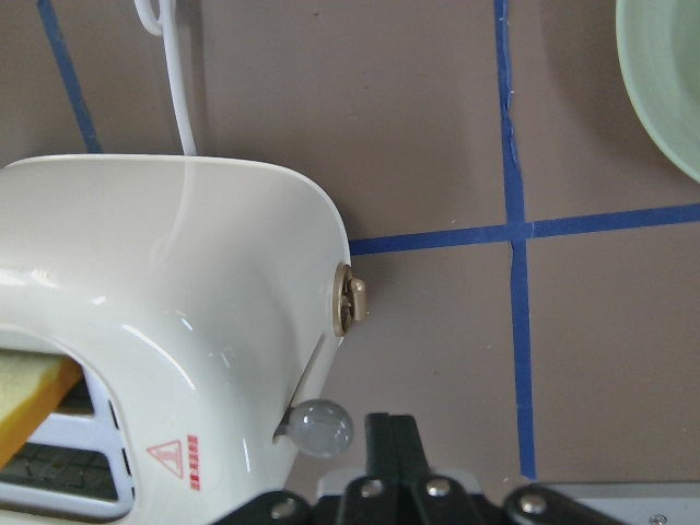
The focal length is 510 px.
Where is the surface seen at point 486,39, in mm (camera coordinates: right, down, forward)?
(64, -108, 249)

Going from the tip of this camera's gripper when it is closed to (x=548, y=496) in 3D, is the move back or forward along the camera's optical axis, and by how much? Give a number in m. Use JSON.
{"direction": "back", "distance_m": 0.054}

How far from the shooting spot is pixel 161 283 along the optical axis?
166mm

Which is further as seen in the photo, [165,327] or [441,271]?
[441,271]

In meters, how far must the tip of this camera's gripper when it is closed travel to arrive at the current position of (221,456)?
0.06

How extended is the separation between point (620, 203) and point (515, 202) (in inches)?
2.12

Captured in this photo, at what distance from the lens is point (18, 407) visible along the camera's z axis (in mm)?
166

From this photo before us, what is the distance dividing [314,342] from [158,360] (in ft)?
0.27

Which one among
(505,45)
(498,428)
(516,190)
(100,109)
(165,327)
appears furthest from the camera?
(498,428)

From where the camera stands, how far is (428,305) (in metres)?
0.31

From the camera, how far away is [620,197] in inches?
10.52

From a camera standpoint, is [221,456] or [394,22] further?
[394,22]

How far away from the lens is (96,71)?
29.0 centimetres

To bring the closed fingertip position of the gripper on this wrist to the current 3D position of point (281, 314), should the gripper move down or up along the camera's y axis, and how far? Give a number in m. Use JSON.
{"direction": "up", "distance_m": 0.038}

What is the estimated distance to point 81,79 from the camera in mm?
293

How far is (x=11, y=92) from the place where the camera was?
1.000ft

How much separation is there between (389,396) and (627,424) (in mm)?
153

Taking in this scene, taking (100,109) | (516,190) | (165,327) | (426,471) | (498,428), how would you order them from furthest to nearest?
(498,428) > (100,109) > (516,190) > (165,327) > (426,471)

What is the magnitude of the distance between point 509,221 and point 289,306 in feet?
0.47

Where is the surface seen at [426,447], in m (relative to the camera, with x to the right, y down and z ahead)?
(0.049, 0.133, 0.357)

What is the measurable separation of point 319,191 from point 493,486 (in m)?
0.25

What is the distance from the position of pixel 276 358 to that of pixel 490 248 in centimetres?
15.4

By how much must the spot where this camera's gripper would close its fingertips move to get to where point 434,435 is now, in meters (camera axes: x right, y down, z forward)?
(0.044, 0.063, 0.192)

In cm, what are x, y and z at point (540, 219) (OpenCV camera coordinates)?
(10.2, -2.2, 27.9)

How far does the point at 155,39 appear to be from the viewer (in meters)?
0.28

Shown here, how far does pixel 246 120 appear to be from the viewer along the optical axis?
0.29 meters

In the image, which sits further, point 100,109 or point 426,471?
point 100,109
